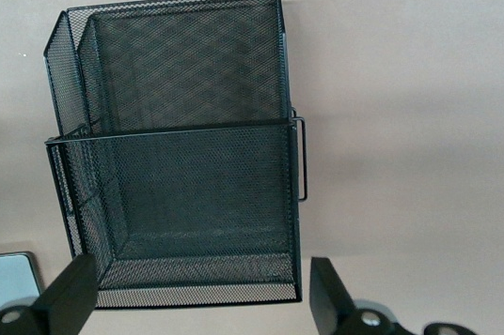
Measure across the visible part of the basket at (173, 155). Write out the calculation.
True span ≈ 25.2 cm
Edge pixels: (50, 159), (298, 144)
Apparent span = √((298 − 50)² + (159 − 144)²) = 248 px
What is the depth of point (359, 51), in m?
0.473
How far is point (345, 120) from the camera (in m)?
0.496
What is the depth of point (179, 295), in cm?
41.1
